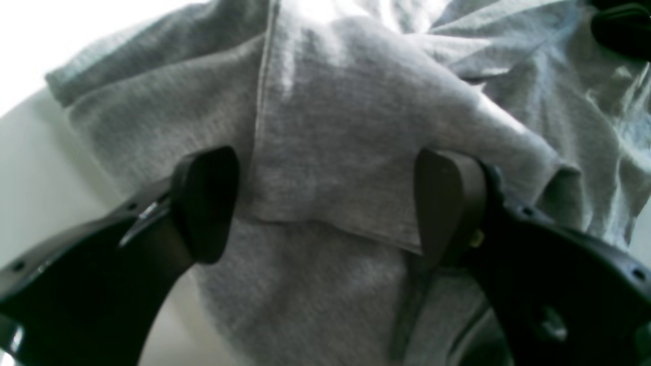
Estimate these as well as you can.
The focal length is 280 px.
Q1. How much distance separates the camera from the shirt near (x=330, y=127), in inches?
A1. ~4.2 in

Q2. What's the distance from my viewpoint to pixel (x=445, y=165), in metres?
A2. ~0.080 m

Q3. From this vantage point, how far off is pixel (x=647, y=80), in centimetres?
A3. ~15.2 cm

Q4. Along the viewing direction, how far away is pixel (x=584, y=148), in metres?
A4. ~0.138 m

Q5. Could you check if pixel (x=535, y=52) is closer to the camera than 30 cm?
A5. yes

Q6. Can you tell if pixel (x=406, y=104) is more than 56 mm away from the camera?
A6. yes

